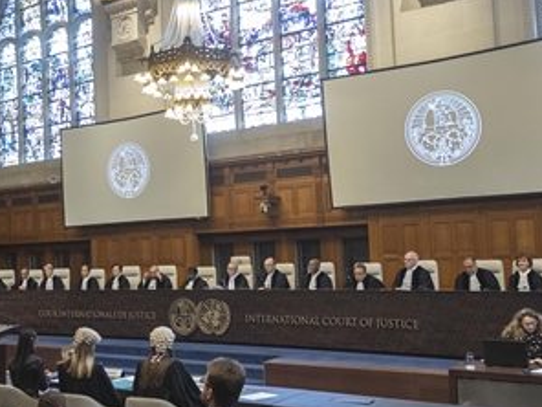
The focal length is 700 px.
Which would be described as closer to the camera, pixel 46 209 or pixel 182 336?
pixel 182 336

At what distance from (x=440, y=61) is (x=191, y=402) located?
7.20 meters

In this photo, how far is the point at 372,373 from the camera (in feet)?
22.6

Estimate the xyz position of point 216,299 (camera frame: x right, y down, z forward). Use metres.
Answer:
(-0.77, 1.30, 9.49)

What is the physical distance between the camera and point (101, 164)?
13.9 m

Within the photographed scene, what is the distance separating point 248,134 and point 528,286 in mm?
5613

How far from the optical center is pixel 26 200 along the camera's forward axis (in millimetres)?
15446

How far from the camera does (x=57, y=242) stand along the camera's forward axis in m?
15.3

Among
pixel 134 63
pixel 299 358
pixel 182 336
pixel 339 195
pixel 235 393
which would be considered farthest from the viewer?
pixel 134 63

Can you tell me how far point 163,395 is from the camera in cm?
515

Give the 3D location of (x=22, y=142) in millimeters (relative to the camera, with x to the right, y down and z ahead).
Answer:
(-5820, -1423, 15899)

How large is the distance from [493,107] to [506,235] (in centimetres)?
183

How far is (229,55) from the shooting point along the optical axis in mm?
8804

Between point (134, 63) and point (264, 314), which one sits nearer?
point (264, 314)

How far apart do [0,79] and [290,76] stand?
306 inches

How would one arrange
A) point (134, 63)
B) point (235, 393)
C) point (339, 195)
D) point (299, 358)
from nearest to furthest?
point (235, 393) → point (299, 358) → point (339, 195) → point (134, 63)

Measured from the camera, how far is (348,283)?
40.8ft

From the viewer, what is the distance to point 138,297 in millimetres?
10107

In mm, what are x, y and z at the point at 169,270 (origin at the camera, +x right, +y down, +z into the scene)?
(-1923, 1241, 12892)

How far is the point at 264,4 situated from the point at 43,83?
229 inches

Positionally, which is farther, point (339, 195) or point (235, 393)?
point (339, 195)

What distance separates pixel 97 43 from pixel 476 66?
26.0 ft

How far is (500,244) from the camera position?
10.5 meters
